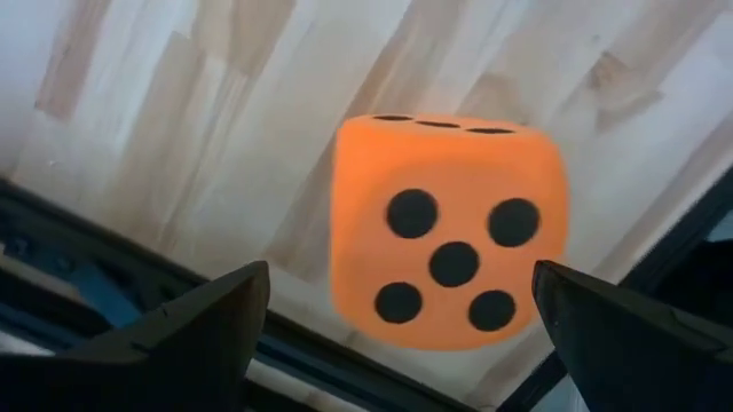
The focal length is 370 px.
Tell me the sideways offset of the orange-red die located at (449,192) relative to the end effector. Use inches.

0.6in right

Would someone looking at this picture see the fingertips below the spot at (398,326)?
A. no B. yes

A

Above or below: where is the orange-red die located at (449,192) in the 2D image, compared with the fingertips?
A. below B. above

B

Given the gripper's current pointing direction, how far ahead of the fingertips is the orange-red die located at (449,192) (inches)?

0.4in

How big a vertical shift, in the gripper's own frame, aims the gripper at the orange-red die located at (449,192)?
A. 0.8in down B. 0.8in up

B

